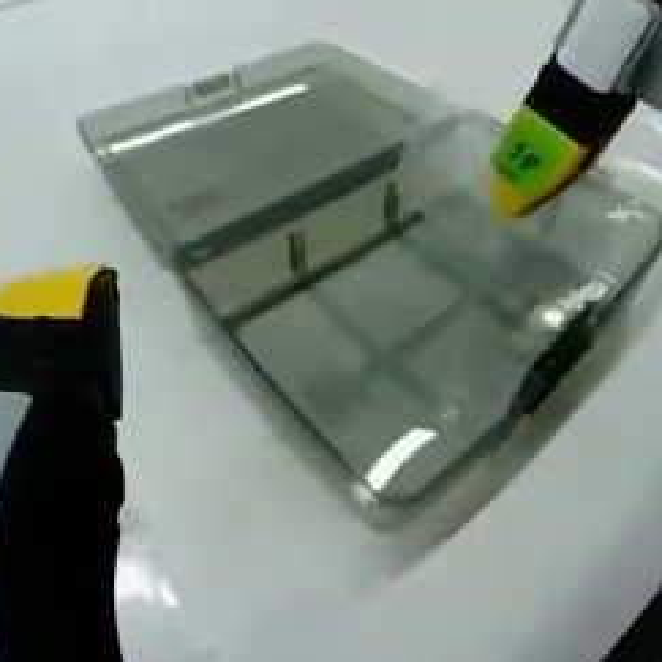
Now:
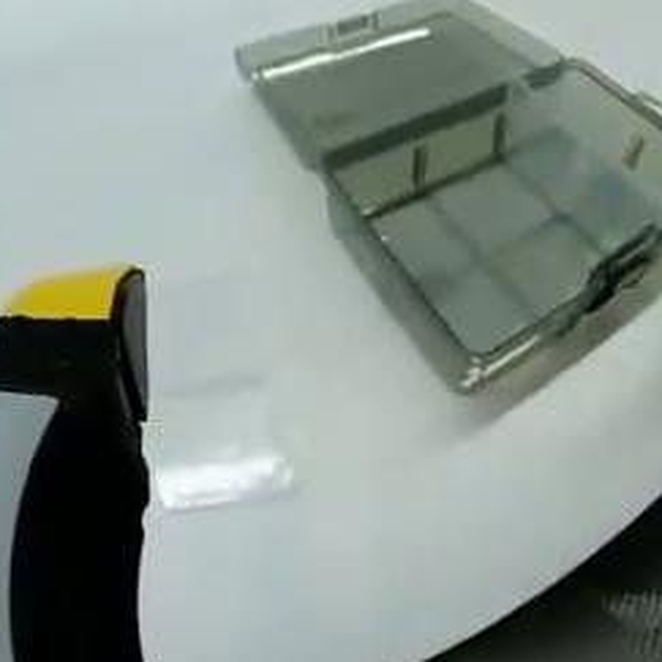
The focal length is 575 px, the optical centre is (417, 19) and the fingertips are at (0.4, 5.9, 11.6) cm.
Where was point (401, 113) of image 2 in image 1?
[276, 188]
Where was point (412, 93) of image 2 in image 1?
[287, 164]
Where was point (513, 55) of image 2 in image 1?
[397, 111]
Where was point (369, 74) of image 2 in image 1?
[234, 143]
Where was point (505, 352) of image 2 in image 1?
[426, 474]
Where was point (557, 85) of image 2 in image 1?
[451, 142]
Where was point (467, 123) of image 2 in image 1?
[352, 195]
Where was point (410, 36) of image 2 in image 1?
[281, 94]
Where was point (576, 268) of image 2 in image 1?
[501, 358]
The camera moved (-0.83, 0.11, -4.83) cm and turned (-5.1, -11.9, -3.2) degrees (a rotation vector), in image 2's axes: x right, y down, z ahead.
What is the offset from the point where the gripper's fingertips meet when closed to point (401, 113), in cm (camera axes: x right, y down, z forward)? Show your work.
Match in image 1: (276, 188)
Lens distortion: too large to triangulate
Estimated depth: about 29.8 cm
Right of the camera = (x - centre x) * depth / focal length = (401 - 417) * 29.8 / 575 = -0.8 cm
Down from the camera = (y - centre y) * depth / focal length = (113 - 19) * 29.8 / 575 = 4.9 cm
From the fingertips = (right, down, depth) - fingertips = (-0.8, 4.9, 29.8) - (0.4, 5.9, 11.6) = (-1.2, -1.0, 18.2) cm
Would the fingertips close on that exact spot? no
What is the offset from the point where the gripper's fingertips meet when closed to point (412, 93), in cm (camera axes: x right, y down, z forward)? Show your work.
Match in image 1: (287, 164)
Lens distortion: too large to triangulate
Estimated depth: about 31.4 cm
Right of the camera = (x - centre x) * depth / focal length = (412 - 417) * 31.4 / 575 = -0.3 cm
Down from the camera = (y - centre y) * depth / focal length = (93 - 19) * 31.4 / 575 = 4.0 cm
From the fingertips = (right, down, depth) - fingertips = (-0.3, 4.0, 31.4) - (0.4, 5.9, 11.6) = (-0.7, -1.9, 19.8) cm
Would the fingertips close on that exact spot? no
